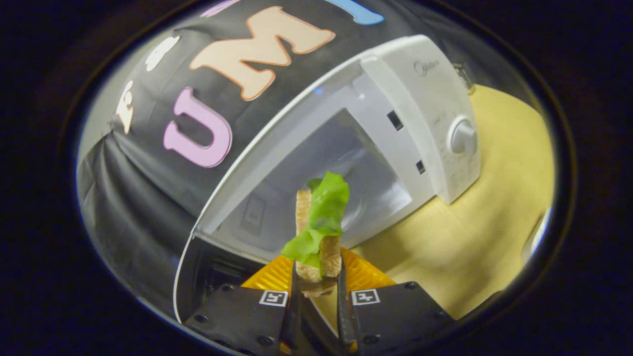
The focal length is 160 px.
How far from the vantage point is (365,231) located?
0.24 meters

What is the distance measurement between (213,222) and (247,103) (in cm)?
37.0

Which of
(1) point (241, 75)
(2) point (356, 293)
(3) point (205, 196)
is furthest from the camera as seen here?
(3) point (205, 196)

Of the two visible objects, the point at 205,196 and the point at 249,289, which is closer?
the point at 249,289

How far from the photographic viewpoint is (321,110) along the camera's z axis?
11.9 centimetres

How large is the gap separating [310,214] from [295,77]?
416mm

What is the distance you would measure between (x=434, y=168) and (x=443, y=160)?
0.081ft

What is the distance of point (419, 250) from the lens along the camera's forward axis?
0.600ft

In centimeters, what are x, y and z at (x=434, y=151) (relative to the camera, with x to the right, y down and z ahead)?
(12.0, -3.1, 12.8)

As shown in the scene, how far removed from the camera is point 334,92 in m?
0.11

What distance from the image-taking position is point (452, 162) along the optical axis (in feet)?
0.44

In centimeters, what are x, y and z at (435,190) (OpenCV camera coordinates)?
(18.3, 2.0, 19.5)

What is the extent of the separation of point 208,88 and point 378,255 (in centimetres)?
63.1

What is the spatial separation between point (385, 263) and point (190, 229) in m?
0.70

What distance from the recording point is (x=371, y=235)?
0.25 meters

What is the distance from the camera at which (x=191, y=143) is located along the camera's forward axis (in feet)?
1.35

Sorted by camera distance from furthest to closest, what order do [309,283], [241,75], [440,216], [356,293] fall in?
1. [241,75]
2. [440,216]
3. [309,283]
4. [356,293]

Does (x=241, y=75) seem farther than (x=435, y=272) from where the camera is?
Yes

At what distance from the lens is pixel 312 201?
4.98 inches

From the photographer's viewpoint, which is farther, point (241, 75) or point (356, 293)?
point (241, 75)

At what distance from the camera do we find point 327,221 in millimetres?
112

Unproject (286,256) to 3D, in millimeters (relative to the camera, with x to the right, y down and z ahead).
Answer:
(-21, 62, 98)

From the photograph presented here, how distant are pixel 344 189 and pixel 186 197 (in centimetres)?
69.4
